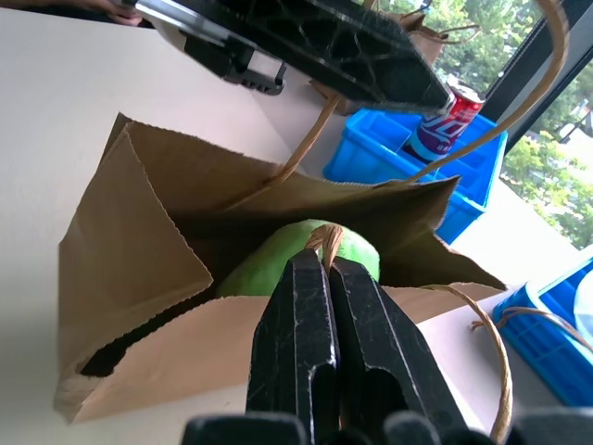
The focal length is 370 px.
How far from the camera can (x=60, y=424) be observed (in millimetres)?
192

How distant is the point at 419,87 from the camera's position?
0.10 m

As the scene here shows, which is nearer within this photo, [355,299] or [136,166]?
[355,299]

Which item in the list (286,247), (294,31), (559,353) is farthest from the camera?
(559,353)

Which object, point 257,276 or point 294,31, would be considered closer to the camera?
point 294,31

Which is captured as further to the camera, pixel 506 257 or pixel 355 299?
pixel 506 257

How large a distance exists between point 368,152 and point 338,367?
0.39 metres

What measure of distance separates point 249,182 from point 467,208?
1.053 feet

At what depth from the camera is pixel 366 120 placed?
1.623ft

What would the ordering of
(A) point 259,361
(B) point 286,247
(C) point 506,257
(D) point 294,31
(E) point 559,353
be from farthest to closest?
(C) point 506,257, (E) point 559,353, (B) point 286,247, (D) point 294,31, (A) point 259,361

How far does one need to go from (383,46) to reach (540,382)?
38.7 centimetres

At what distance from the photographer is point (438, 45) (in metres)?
0.64

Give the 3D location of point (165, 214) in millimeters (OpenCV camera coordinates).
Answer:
(-42, -3, 120)

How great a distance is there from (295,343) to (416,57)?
8.7cm

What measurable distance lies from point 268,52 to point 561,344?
1.207ft

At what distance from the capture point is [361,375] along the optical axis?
2.29 inches

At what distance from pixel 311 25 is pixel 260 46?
1.7 cm

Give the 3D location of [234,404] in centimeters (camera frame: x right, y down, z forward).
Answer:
(-3.7, 11.6, 23.3)

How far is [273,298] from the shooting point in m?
0.07

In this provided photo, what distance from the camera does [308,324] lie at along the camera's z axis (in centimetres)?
6.3

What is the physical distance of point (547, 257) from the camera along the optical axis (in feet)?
1.78

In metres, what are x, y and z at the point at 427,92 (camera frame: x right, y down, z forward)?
(0.039, -0.037, 0.104)

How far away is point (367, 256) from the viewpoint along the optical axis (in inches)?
6.26
